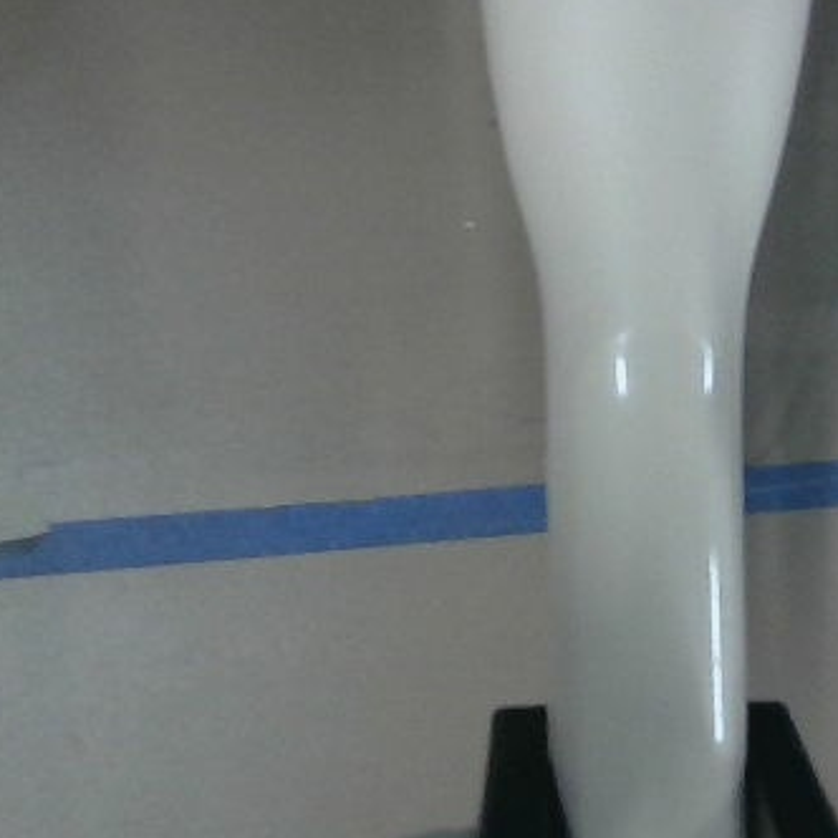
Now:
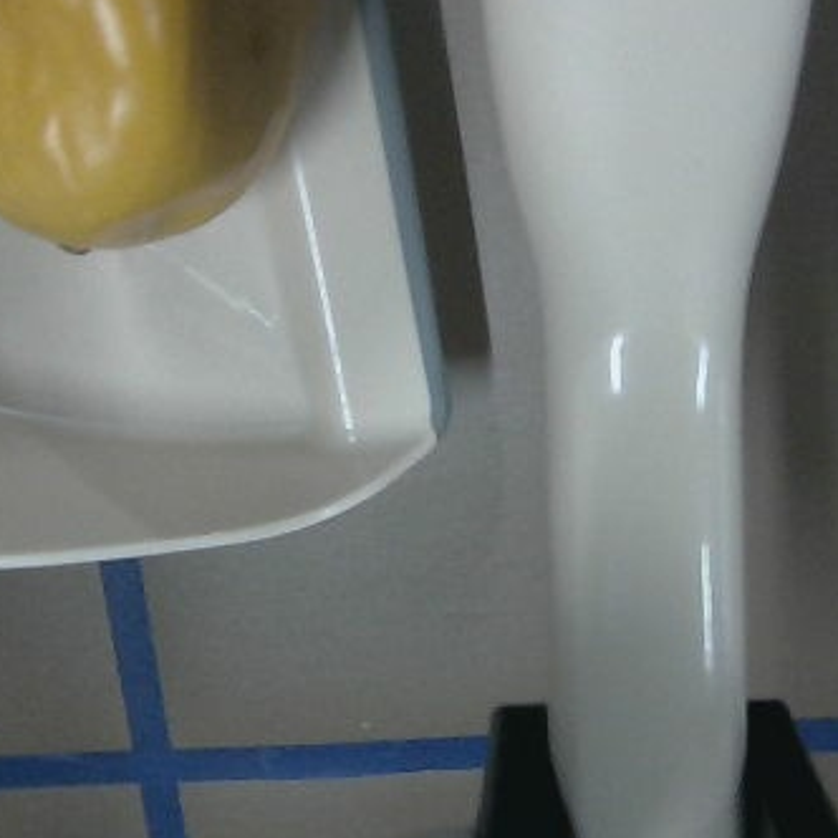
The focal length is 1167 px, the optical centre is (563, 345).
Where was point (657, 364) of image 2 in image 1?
moved
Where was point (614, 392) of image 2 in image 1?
moved
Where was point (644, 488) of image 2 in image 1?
moved
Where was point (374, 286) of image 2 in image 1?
out of view
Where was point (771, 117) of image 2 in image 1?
moved
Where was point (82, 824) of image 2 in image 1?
out of view
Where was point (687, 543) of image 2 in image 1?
moved
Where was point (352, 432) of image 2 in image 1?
out of view
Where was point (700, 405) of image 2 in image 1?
moved
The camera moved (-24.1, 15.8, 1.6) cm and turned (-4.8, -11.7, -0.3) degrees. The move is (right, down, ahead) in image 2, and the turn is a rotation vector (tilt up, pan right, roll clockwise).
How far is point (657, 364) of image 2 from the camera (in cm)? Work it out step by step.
Match in image 1: it moved, so can't triangulate
Depth ≈ 14.1 cm
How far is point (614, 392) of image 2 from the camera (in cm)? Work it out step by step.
Match in image 1: it moved, so can't triangulate
Depth ≈ 14.1 cm
